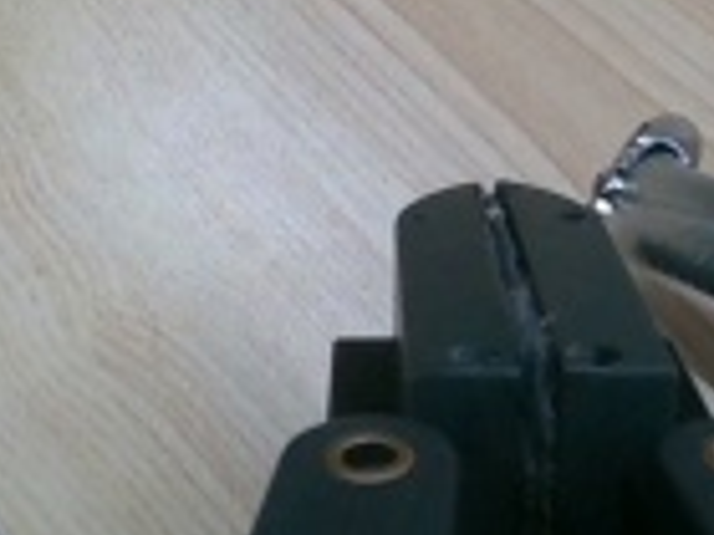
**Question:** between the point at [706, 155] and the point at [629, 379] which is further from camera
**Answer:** The point at [706, 155]

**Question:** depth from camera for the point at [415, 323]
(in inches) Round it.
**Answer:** 3 in

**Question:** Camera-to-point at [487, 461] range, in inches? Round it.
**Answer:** 3 in

